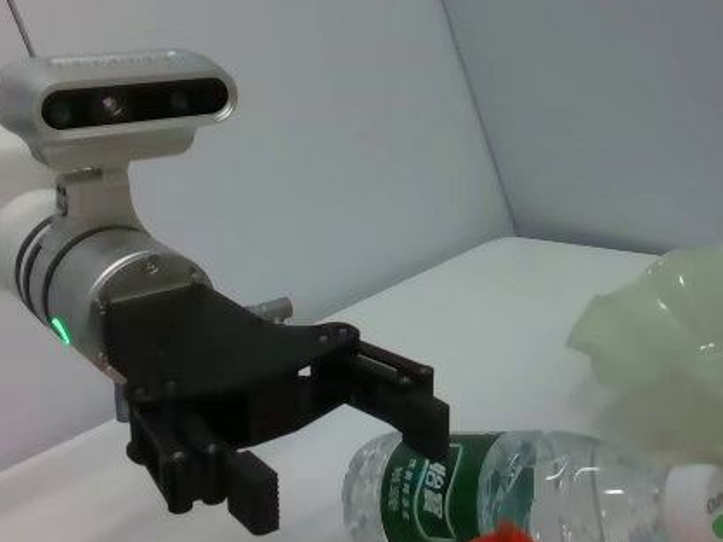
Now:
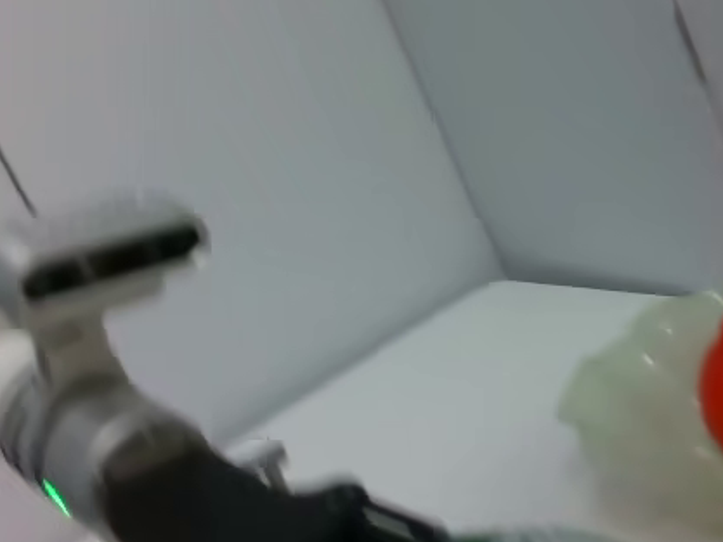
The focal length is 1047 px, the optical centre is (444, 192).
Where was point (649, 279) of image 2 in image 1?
[663, 240]
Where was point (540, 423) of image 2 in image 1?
[545, 361]
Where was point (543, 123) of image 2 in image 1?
[573, 77]
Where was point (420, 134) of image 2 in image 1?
[446, 83]
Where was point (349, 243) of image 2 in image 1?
[366, 183]
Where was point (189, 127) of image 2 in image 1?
[221, 49]
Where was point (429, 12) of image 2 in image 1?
out of view
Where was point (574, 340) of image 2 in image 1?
[584, 291]
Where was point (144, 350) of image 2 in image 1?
hidden
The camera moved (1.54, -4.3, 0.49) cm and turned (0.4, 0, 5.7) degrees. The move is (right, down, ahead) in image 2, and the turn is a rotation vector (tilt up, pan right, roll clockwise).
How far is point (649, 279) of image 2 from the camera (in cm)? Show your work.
Match in image 1: (663, 240)
Lens distortion: small
Corrected for the turn = (663, 240) rotated by (-0.4, 0, -5.7) degrees = (667, 225)
Disparity in y = 225 - 279 = -54 px
Pixels from centre = 225 - 192 = 33 px
Depth = (focal length * move down - pixels from centre * move ahead) / disparity = (1047 * (-4.3) - 33 * 0.49) / (-54) = (-4502.1 - 16.17) / (-54) = -4518.27 / (-54) = 83.7 cm
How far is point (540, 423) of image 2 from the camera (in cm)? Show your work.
Match in image 1: (545, 361)
Lens distortion: small
Corrected for the turn = (545, 361) rotated by (-0.4, 0, -5.7) degrees = (562, 358)
Disparity in y = 358 - 423 = -65 px
Pixels from centre = 358 - 192 = 166 px
Depth = (focal length * move down - pixels from centre * move ahead) / disparity = (1047 * (-4.3) - 166 * 0.49) / (-65) = (-4502.1 - 81.34) / (-65) = -4583.44 / (-65) = 70.5 cm
